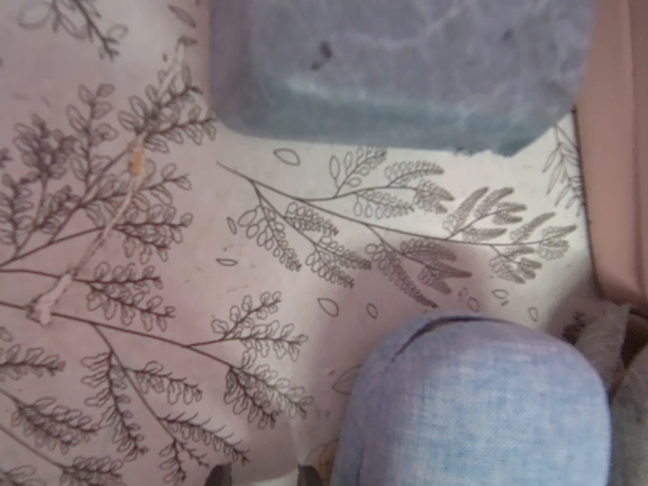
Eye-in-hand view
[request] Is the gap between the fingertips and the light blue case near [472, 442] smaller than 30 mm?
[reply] no
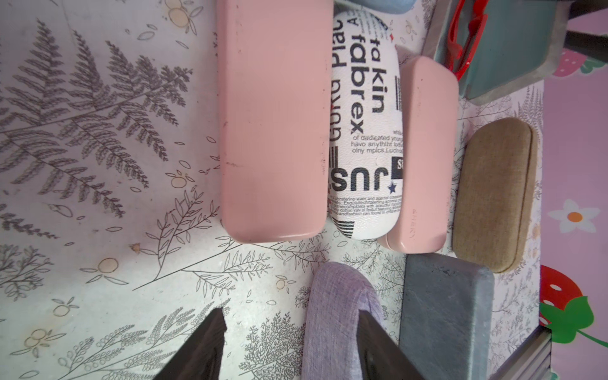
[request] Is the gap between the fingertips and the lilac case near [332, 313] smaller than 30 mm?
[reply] no
